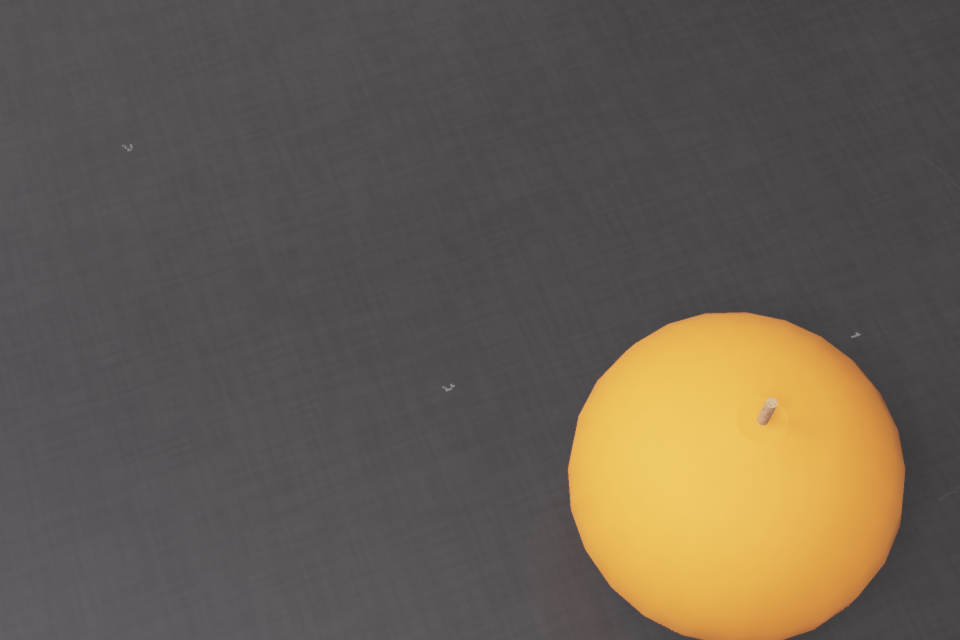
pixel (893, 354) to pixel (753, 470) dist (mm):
111
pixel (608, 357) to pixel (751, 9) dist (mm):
131
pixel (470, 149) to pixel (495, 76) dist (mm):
28
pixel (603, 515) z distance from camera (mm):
324
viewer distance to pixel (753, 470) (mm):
308
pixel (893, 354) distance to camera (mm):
400
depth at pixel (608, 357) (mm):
398
